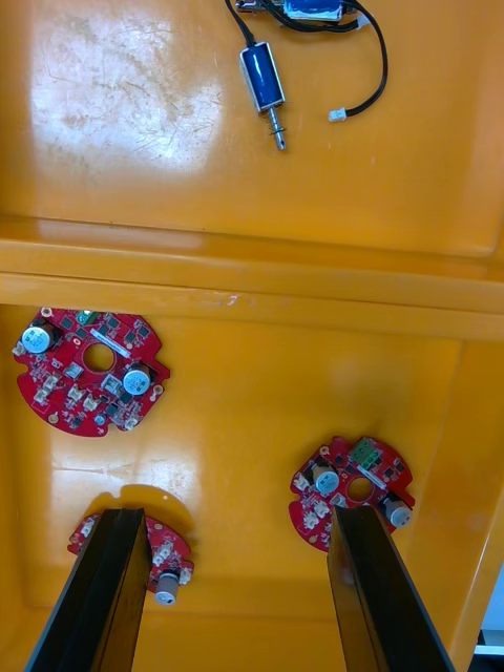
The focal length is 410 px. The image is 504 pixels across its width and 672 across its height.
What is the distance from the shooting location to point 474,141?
234mm

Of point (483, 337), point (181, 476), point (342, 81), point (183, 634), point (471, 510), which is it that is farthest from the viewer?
point (183, 634)

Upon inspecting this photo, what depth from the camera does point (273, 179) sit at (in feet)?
0.782

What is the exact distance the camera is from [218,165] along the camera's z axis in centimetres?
23.6

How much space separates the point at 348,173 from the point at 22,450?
28.3cm

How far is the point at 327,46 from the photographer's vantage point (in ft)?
0.718

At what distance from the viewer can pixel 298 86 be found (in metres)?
0.225

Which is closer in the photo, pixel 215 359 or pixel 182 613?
pixel 215 359

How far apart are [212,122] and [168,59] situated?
0.127ft

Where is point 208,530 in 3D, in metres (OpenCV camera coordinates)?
(-0.025, 0.154, 0.309)

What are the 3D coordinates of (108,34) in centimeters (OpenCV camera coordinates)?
(-7.0, -15.4, 21.5)

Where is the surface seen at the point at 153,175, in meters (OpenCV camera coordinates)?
(-0.051, -0.086, 0.237)

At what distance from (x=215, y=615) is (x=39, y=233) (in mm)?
322

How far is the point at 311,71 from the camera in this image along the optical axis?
0.222m

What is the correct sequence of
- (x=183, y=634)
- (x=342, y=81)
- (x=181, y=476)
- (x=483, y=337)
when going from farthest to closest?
(x=183, y=634), (x=181, y=476), (x=342, y=81), (x=483, y=337)

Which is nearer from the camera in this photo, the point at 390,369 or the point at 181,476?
the point at 390,369

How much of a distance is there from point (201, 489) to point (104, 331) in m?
0.135

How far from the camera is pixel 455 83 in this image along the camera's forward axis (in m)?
0.225

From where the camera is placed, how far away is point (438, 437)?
29.0cm

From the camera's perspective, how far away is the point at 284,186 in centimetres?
24.0

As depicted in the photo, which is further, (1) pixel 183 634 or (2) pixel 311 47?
(1) pixel 183 634

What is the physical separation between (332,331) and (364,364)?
0.033 metres

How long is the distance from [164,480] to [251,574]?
0.358ft
